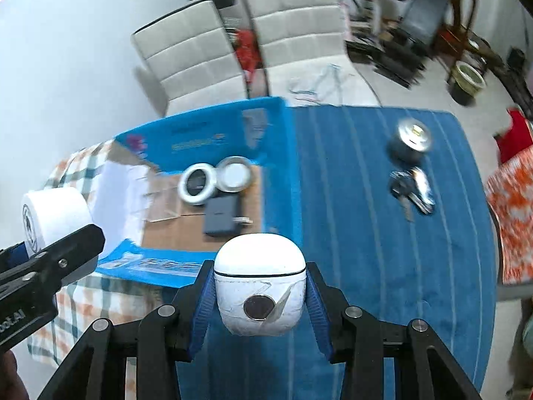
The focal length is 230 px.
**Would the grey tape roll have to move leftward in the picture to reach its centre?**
Yes

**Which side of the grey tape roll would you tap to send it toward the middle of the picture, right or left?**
Right

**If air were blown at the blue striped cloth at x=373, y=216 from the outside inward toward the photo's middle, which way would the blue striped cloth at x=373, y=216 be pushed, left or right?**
Left

